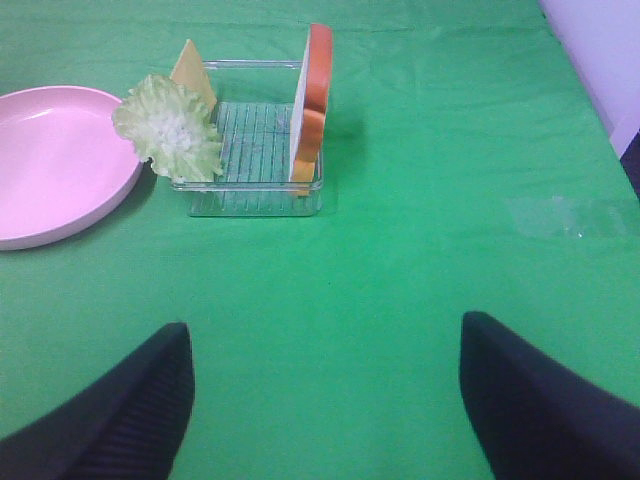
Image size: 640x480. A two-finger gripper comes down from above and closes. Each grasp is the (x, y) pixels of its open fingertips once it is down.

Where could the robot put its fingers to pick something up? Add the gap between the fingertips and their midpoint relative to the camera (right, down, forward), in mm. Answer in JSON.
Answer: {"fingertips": [[255, 193], [259, 219]], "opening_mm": 33, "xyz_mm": [-57, -14, 456]}

